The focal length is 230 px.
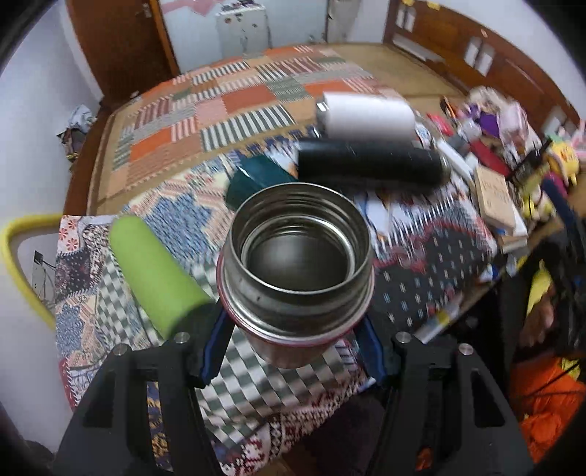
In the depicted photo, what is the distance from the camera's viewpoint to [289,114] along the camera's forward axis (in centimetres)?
64.3

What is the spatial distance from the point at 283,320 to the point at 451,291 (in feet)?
0.784

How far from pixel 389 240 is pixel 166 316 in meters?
0.243

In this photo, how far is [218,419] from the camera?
6.46 inches

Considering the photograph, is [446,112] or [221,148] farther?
[446,112]

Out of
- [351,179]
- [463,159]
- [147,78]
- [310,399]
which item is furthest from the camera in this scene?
[147,78]

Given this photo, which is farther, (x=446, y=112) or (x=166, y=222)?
(x=446, y=112)

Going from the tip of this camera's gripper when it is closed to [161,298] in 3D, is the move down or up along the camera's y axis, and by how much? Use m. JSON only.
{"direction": "down", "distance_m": 0.020}

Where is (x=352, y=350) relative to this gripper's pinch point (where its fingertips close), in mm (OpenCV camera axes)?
(58, 79, 65)

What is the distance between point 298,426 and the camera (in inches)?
7.91

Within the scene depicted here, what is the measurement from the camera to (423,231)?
25.2 centimetres

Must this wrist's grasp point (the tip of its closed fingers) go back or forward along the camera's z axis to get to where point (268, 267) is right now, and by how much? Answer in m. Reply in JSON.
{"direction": "back", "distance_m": 0.020}

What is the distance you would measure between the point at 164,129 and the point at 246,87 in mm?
355

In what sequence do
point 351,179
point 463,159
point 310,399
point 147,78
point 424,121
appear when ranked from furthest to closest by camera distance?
point 147,78 > point 424,121 > point 463,159 > point 351,179 > point 310,399

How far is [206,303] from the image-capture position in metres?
0.182

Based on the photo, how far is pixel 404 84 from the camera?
78.2cm

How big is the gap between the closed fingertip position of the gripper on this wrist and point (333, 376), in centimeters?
12.5

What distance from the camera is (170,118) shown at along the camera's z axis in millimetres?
682

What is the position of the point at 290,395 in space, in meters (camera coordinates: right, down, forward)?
(-0.003, 0.158, 0.181)

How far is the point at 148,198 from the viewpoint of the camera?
0.297 m

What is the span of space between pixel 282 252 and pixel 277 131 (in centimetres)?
58.4

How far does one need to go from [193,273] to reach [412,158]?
291mm

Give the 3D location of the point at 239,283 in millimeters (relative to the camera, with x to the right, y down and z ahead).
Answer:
(-19, 17, 77)

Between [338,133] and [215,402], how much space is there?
0.339 metres

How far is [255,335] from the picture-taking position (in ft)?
0.255

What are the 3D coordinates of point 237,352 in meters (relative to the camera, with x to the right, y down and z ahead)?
(-0.057, 0.118, 0.201)
